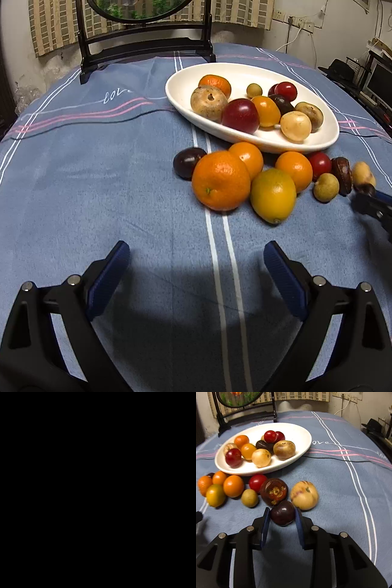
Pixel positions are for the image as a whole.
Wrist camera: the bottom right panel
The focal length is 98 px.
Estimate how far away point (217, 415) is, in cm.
36.7
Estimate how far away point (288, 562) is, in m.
0.091
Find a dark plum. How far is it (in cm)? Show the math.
Pixel: (283, 513)
Endpoints: (273, 521), (294, 506)
Size in pixels = sqrt((294 - 273)^2 + (521 - 506)^2) = 26 px
Real size: about 3.2 cm
Depth = focal length * real size / size in pixels = 98 * 3.2 / 26 = 12.1 cm
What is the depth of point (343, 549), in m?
0.048
